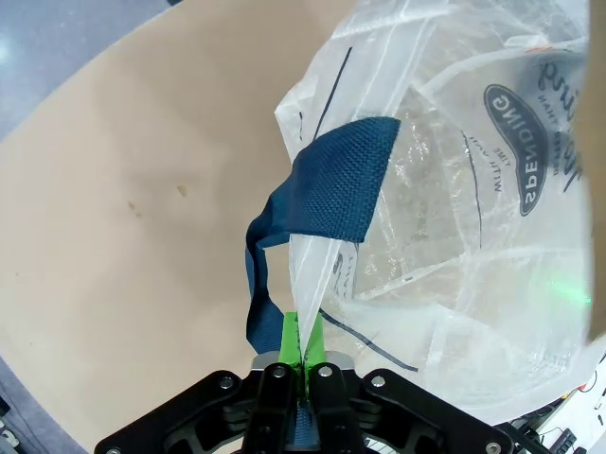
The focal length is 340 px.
Input: What's nearer the camera in this picture, the spot at (22, 95) or the spot at (217, 261)? Use a full sentence.
Output: Between the spot at (22, 95) and the spot at (217, 261), the one closer to the camera is the spot at (217, 261).
Input: For this image, determine the depth of the spot at (188, 271). Use a full sentence.
Output: From where the picture was taken, the spot at (188, 271) is about 361 mm away.
Input: How much distance separates the camera from the spot at (77, 372)? Use a full sentence.
Output: Seen from the camera, the spot at (77, 372) lies at a depth of 358 mm.
Input: What's the camera depth reading for the spot at (162, 309)? Use a full sentence.
Output: The photo places the spot at (162, 309) at a depth of 363 mm.
